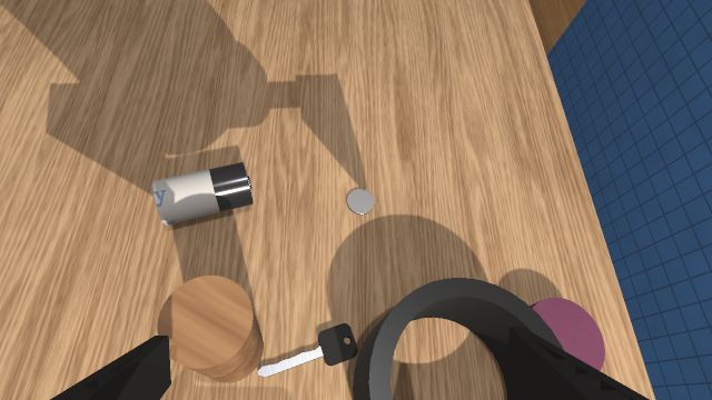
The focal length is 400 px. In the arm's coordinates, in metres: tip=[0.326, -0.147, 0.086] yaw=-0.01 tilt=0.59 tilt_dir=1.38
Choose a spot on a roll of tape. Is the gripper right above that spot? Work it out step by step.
Roll of tape: pixel (455, 306)
Going straight down, the gripper lands at: (319, 379)
Error right in the picture ≈ 0.068 m
Error up in the picture ≈ 0.032 m
Picture right, in the arm's axes = (cos(yaw), sin(yaw)) = (cos(-0.01), sin(-0.01)) = (1.000, -0.010)
Picture up, in the arm's axes = (-sin(yaw), cos(yaw)) = (0.010, 1.000)
Move = error right × picture right + error up × picture up = 0.068 × (1.000, -0.010) + 0.032 × (0.010, 1.000) = (0.068, 0.031) m
Goal = tip + move = (0.326, -0.147) + (0.068, 0.031) = (0.394, -0.116) m
Distance to move = √(0.068² + 0.031²) = 0.075 m
Lined up (within 0.02 m)? 0.075 ≥ 0.02, so no
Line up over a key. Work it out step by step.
Key: pixel (326, 349)
Going straight down, the gripper lands at: (319, 379)
Error right in the picture ≈ 0.003 m
Error up in the picture ≈ 0.014 m
Picture right, in the arm's axes = (cos(yaw), sin(yaw)) = (cos(-0.01), sin(-0.01)) = (1.000, -0.010)
Picture up, in the arm's axes = (-sin(yaw), cos(yaw)) = (0.010, 1.000)
Move = error right × picture right + error up × picture up = 0.003 × (1.000, -0.010) + 0.014 × (0.010, 1.000) = (0.003, 0.014) m
Goal = tip + move = (0.326, -0.147) + (0.003, 0.014) = (0.329, -0.133) m
Distance to move = √(0.003² + 0.014²) = 0.014 m
Lined up before moving (within 0.02 m)? 0.014 < 0.02, so yes
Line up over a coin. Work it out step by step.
Coin: pixel (361, 201)
Going straight down, the gripper lands at: (319, 379)
Error right in the picture ≈ 0.025 m
Error up in the picture ≈ 0.104 m
Picture right, in the arm's axes = (cos(yaw), sin(yaw)) = (cos(-0.01), sin(-0.01)) = (1.000, -0.010)
Picture up, in the arm's axes = (-sin(yaw), cos(yaw)) = (0.010, 1.000)
Move = error right × picture right + error up × picture up = 0.025 × (1.000, -0.010) + 0.104 × (0.010, 1.000) = (0.026, 0.104) m
Goal = tip + move = (0.326, -0.147) + (0.026, 0.104) = (0.352, -0.043) m
Distance to move = √(0.026² + 0.104²) = 0.107 m
Lined up before moving (within 0.02 m)? 0.107 ≥ 0.02, so no
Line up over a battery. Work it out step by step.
Battery: pixel (203, 192)
Going straight down, the gripper lands at: (319, 379)
Error right in the picture ≈ -0.068 m
Error up in the picture ≈ 0.093 m
Picture right, in the arm's axes = (cos(yaw), sin(yaw)) = (cos(-0.01), sin(-0.01)) = (1.000, -0.010)
Picture up, in the arm's axes = (-sin(yaw), cos(yaw)) = (0.010, 1.000)
Move = error right × picture right + error up × picture up = -0.068 × (1.000, -0.010) + 0.093 × (0.010, 1.000) = (-0.067, 0.094) m
Goal = tip + move = (0.326, -0.147) + (-0.067, 0.094) = (0.259, -0.053) m
Distance to move = √((-0.067)² + 0.094²) = 0.115 m
Lined up before moving (within 0.02 m)? 0.115 ≥ 0.02, so no
